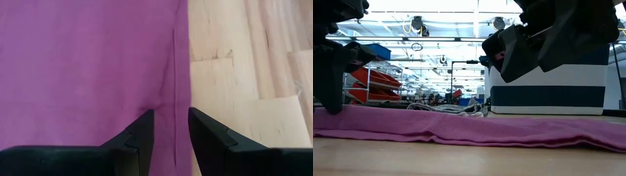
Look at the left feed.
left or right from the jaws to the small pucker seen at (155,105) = Left
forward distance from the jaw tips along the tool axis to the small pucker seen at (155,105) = 0.023 m
